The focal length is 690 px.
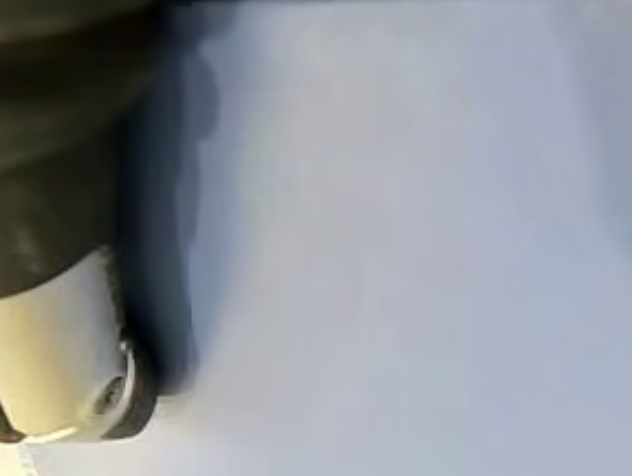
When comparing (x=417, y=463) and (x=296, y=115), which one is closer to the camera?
(x=296, y=115)

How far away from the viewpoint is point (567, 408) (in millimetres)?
81

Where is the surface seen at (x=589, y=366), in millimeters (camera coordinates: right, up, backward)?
(30, -14, -79)

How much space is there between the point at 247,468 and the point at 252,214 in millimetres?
53

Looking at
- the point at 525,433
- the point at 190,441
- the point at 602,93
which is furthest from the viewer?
the point at 190,441

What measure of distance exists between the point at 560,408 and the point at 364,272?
0.028m

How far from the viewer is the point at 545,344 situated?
0.256ft

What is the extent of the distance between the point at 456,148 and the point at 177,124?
0.033m

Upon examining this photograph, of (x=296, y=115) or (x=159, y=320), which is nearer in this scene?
(x=296, y=115)

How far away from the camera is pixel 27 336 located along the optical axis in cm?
8.6

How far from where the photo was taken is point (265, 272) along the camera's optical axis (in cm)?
8.3

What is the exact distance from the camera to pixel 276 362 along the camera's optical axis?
0.092 meters

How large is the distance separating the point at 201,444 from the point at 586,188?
78 millimetres

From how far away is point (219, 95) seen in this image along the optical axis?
0.242 ft

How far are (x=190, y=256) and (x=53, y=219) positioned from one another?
0.021m

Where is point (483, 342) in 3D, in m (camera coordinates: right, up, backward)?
(0.019, -0.012, -0.079)

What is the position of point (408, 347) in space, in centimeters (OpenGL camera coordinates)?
(1.1, -1.3, -8.3)

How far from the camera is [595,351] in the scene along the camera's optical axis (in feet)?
0.257

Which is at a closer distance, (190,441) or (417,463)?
(417,463)

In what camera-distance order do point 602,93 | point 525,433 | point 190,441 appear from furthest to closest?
point 190,441
point 525,433
point 602,93

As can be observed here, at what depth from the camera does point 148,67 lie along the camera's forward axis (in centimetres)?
7.2

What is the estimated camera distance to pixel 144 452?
12.6cm

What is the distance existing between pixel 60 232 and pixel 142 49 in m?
0.021
